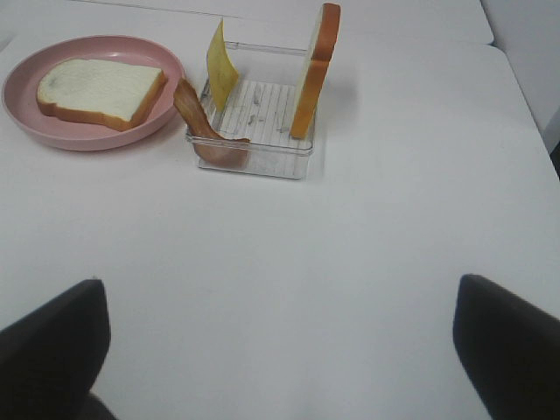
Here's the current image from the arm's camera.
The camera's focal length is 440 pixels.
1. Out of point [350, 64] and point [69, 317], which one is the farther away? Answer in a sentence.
In terms of distance to the camera, between point [350, 64] and point [69, 317] the larger belongs to point [350, 64].
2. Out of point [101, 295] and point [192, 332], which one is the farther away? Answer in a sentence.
In terms of distance to the camera, between point [101, 295] and point [192, 332] the larger belongs to point [192, 332].
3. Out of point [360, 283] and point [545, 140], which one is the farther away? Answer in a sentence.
In terms of distance to the camera, between point [360, 283] and point [545, 140] the larger belongs to point [545, 140].
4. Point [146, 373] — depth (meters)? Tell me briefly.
Point [146, 373] has a depth from the camera of 0.340 m.
